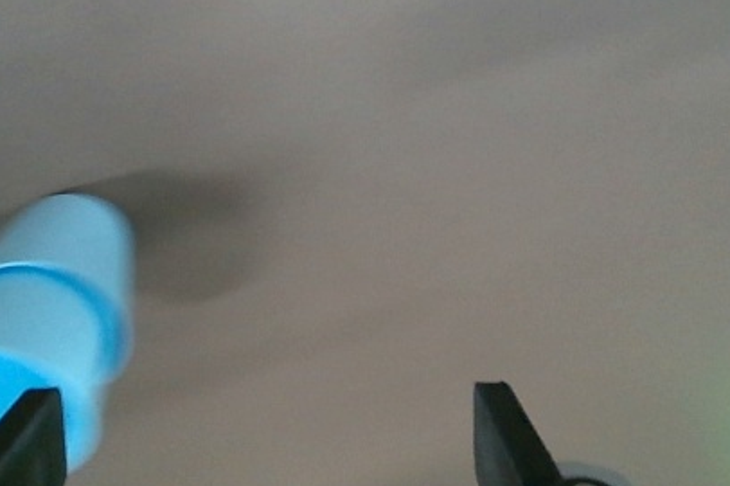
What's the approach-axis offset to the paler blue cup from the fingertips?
8.4 centimeters
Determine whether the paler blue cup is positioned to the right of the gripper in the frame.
no
